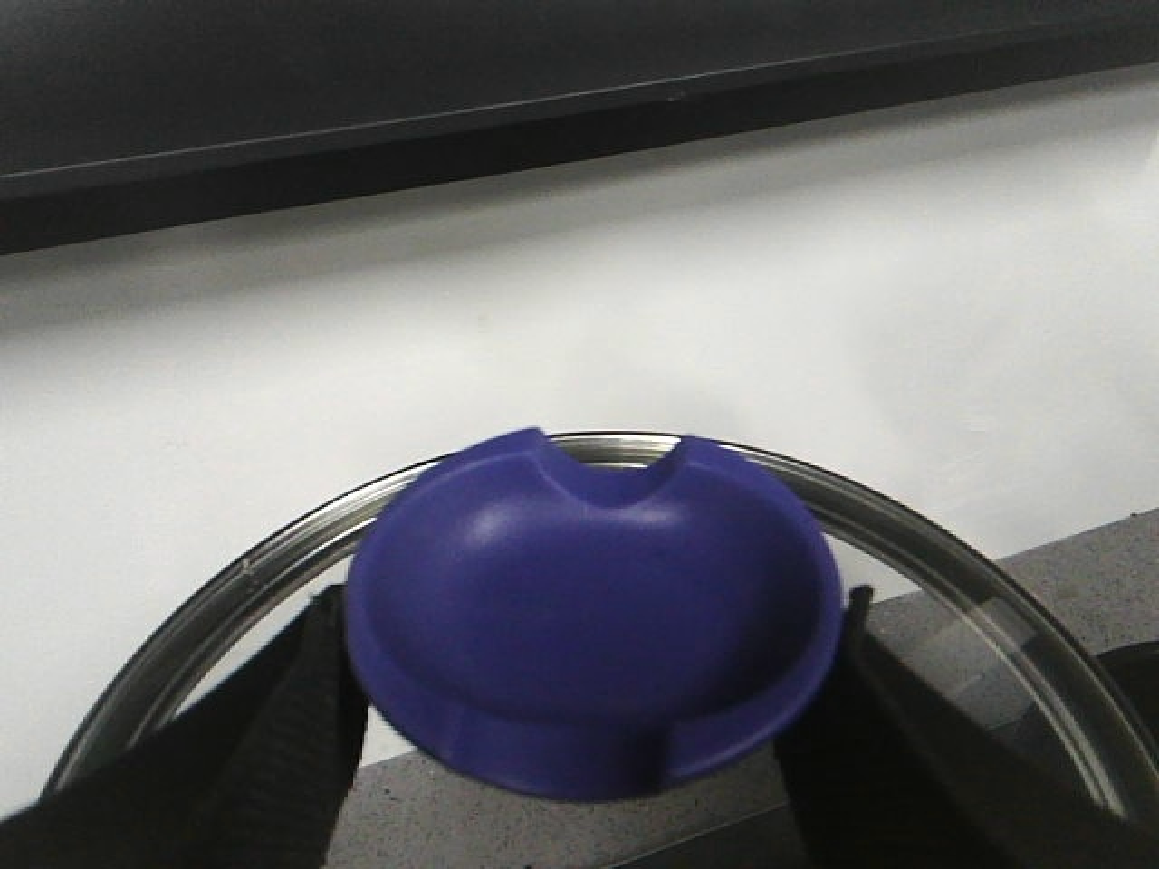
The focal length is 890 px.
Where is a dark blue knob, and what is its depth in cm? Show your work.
Location: (576, 632)
Edges: (346, 602), (839, 629)
Size in pixels = √((839 − 346)² + (629 − 602)²) = 494 px
Real size ≈ 5.3 cm
Depth = focal length × real size ÷ size in pixels = 890 × 5.3 ÷ 494 = 9.5 cm
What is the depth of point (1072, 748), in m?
0.148
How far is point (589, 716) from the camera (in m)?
0.094
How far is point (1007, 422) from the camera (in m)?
0.506
